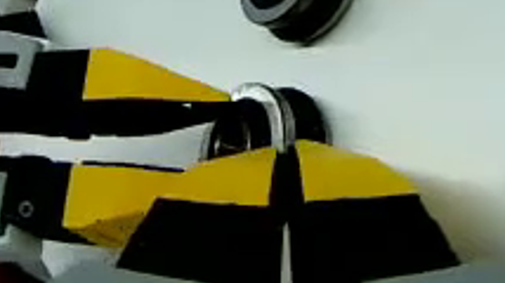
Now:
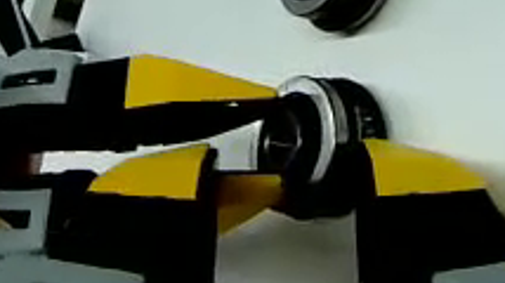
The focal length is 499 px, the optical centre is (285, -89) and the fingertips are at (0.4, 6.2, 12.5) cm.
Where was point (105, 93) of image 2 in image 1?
[64, 82]
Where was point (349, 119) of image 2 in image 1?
[296, 128]
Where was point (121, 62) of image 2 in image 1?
[82, 53]
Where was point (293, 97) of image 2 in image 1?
[245, 103]
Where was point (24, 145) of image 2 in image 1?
out of view
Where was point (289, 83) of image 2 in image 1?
[241, 89]
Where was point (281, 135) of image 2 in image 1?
[232, 138]
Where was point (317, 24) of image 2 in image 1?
[276, 34]
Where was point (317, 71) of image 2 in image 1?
[270, 80]
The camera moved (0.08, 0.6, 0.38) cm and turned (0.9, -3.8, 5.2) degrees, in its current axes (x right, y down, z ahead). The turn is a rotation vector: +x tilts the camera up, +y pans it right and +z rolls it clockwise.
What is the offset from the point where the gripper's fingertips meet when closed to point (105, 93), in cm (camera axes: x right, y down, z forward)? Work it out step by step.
In image 1: (64, 82)
Lens distortion: too large to triangulate
Depth by eye ≈ 14.3 cm
Right of the camera ≈ -5.7 cm
Down from the camera ≈ 5.8 cm
From the fingertips = (right, down, depth) - fingertips = (-5.7, 5.8, 14.3) - (0.4, 6.2, 12.5) = (-6.1, -0.4, 1.8) cm
Would the fingertips close on that exact spot? no
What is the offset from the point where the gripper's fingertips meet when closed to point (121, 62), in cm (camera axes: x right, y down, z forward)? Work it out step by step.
In image 1: (82, 53)
Lens distortion: too large to triangulate
Depth by eye ≈ 14.8 cm
Right of the camera ≈ -5.2 cm
Down from the camera ≈ 4.8 cm
From the fingertips = (right, down, depth) - fingertips = (-5.2, 4.8, 14.8) - (0.4, 6.2, 12.5) = (-5.6, -1.4, 2.3) cm
Would the fingertips close on that exact spot? no
